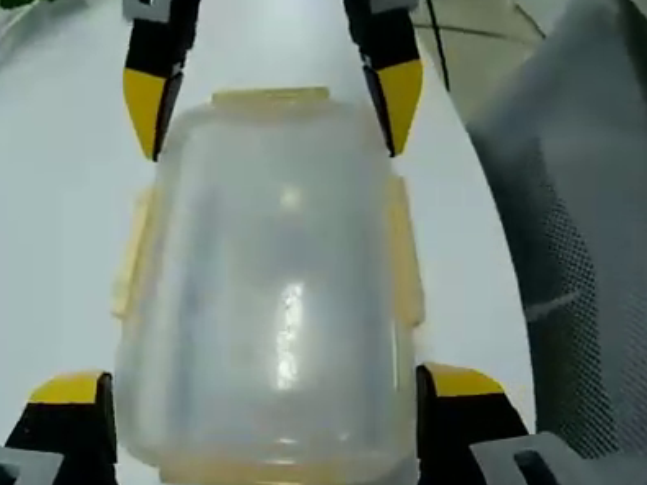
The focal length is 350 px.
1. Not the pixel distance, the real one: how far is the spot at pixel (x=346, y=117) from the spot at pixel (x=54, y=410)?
approx. 21.4 cm
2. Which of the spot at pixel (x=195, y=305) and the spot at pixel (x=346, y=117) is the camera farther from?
the spot at pixel (x=346, y=117)
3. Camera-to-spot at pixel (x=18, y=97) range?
approx. 28.3 cm
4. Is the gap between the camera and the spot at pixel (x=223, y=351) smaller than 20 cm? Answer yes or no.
yes
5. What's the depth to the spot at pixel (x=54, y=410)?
approx. 6.4 cm
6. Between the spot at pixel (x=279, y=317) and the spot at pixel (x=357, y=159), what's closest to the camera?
the spot at pixel (x=279, y=317)
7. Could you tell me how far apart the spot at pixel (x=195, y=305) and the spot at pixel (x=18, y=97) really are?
approx. 39.7 cm
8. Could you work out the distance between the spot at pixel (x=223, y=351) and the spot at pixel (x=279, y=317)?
approx. 3.2 cm
